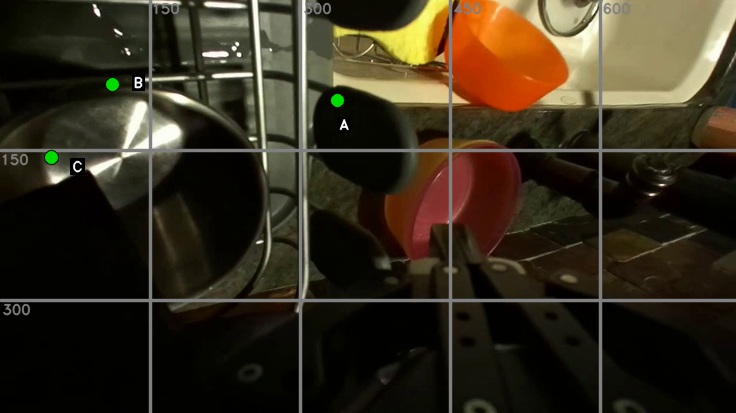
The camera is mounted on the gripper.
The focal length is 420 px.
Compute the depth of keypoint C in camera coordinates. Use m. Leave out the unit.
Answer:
0.162
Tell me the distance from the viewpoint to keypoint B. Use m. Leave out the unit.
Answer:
0.130
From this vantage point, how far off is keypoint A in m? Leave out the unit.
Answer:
0.172
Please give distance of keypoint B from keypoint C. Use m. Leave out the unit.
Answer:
0.057
